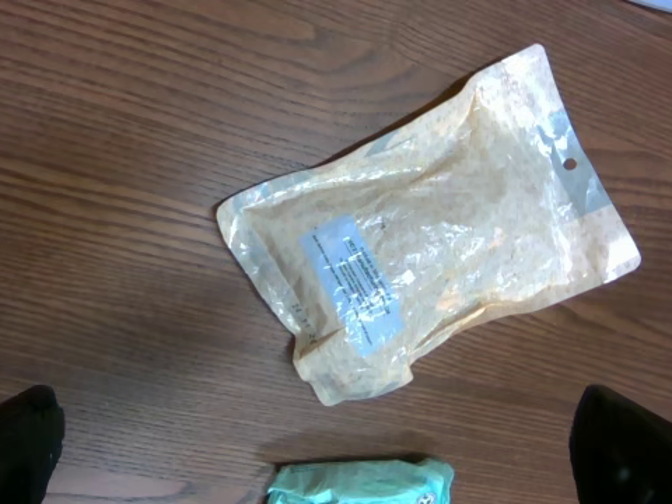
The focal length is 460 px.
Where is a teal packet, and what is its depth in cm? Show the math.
Location: (378, 482)
Edges: (273, 481), (451, 481)
Size in the image = 451 − 273 = 178 px
Physical size ≈ 11.3 cm
Distance from the camera = focal length × physical size ÷ size in the image = 460 × 11.3 ÷ 178 = 29.2 cm
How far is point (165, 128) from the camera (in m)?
0.26
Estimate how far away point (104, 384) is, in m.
0.26
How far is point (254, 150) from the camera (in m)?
0.27
